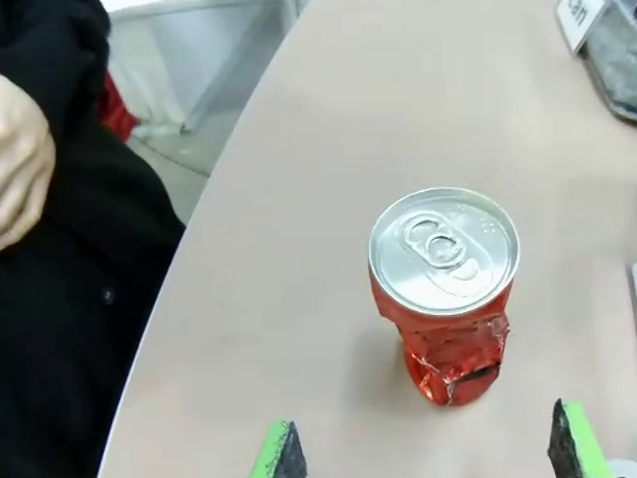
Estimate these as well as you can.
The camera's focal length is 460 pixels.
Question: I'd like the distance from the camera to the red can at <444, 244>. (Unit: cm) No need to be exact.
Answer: 15

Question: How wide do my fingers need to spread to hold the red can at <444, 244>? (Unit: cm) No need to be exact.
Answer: 4

